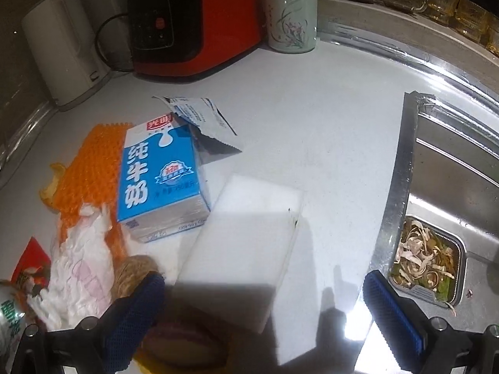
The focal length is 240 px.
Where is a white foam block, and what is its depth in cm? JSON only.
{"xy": [243, 244], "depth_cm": 15.2}
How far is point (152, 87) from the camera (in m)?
0.315
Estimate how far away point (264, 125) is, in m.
0.235
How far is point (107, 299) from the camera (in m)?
0.124
